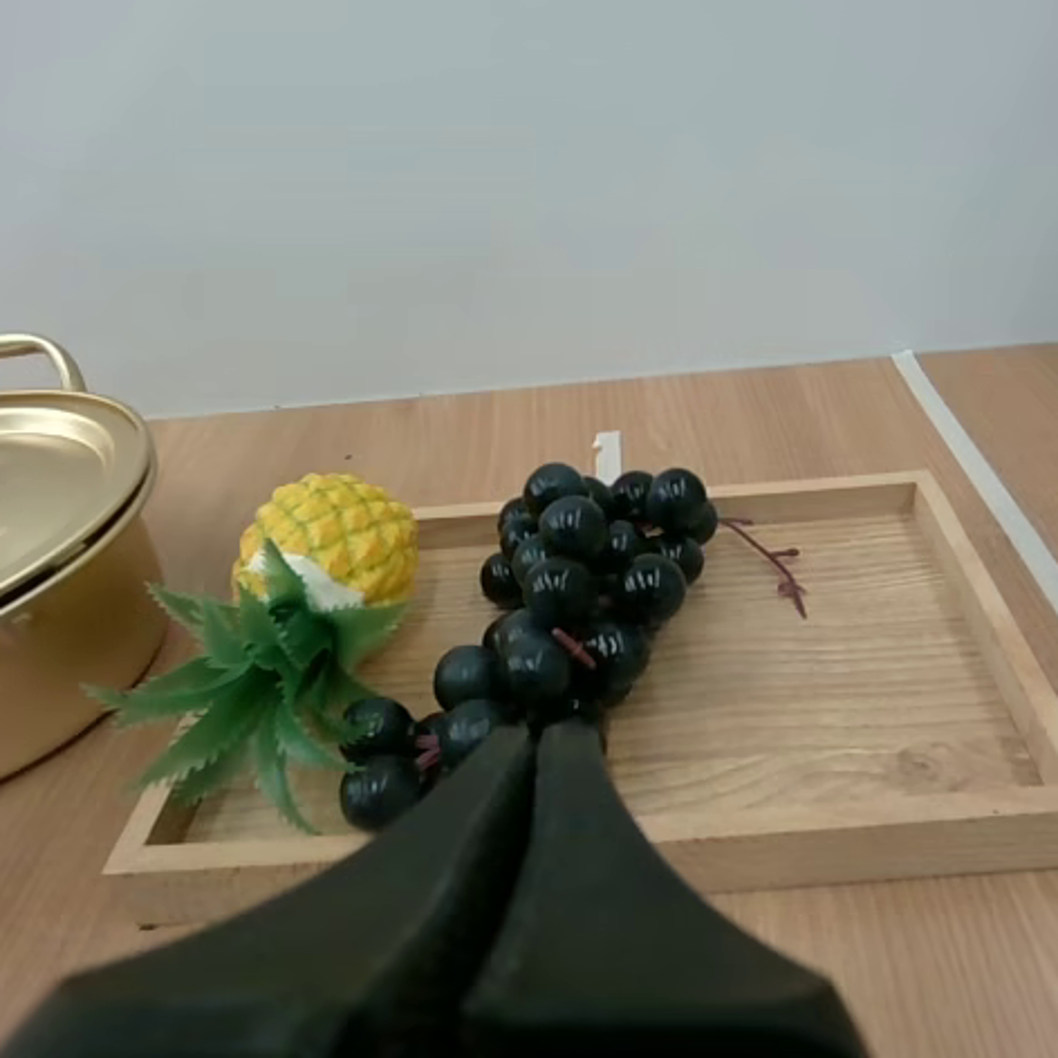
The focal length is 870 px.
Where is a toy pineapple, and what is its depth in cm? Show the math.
Position in the image: (323, 577)
Edge pixels: (193, 798), (313, 477)
Apparent span = sqrt((313 - 193)^2 + (798 - 477)^2) = 343 px
True span ≈ 10.6 cm
Distance from the camera = focal length * true span / apparent span = 870 * 10.6 / 343 = 26.9 cm
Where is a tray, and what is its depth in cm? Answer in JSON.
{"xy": [875, 738], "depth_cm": 25.9}
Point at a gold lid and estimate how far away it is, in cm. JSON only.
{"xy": [23, 474], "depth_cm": 30.3}
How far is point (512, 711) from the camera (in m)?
0.233
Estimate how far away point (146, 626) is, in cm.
31.0
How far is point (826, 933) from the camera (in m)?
0.220
